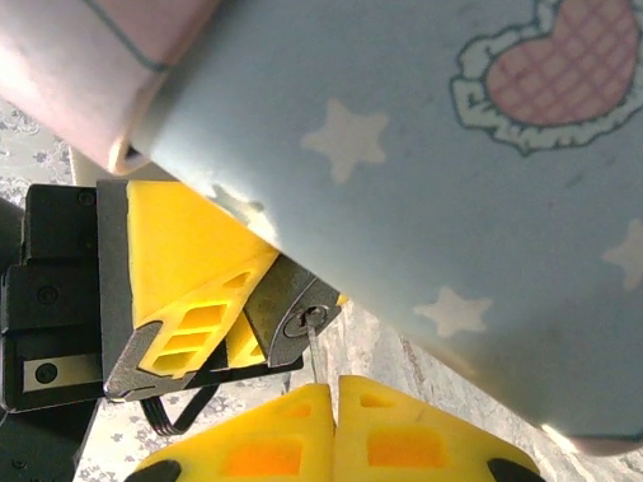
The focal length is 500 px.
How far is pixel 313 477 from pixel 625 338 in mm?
39

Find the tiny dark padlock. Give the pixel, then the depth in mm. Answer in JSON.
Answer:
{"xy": [290, 309], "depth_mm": 117}

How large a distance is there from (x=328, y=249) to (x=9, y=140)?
25.88 inches

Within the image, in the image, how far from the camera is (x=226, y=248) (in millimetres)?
106

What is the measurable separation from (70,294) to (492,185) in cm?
14.2

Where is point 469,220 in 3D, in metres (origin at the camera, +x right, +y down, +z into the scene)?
(0.015, -0.002, 0.050)

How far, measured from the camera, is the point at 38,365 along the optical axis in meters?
0.151

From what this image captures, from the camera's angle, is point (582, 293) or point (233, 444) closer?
point (582, 293)

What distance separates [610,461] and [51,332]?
166mm

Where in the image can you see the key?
(315, 358)

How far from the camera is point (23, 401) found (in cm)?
14.9

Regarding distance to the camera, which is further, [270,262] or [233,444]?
[270,262]

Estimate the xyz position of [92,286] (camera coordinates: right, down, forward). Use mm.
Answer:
(-72, 14, 157)

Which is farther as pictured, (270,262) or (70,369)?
(70,369)

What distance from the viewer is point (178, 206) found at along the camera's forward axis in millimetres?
110

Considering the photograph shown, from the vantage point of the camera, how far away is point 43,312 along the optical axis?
0.489 ft

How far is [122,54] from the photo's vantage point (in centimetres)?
4.4

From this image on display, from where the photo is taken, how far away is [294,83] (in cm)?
4.6

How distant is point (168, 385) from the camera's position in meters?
0.144
